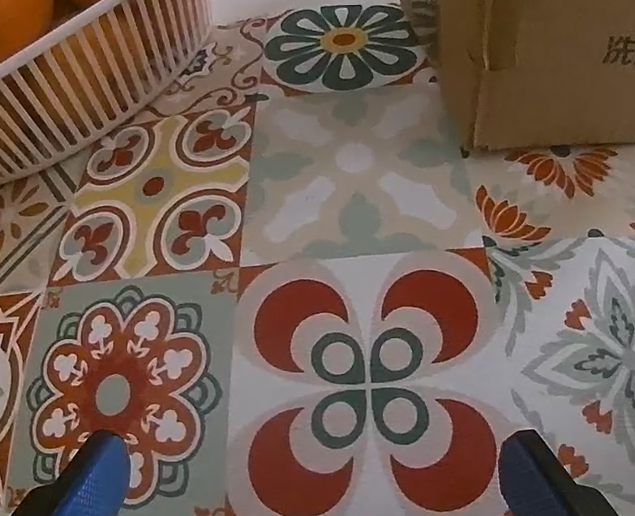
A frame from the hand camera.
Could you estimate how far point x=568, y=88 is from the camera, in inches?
Around 6.5 in
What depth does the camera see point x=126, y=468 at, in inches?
Around 4.2 in
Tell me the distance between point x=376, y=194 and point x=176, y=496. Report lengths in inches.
Around 5.3 in
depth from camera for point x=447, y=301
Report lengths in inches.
Around 6.6 in
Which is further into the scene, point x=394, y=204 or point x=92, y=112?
Point x=92, y=112
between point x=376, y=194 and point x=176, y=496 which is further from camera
Point x=376, y=194
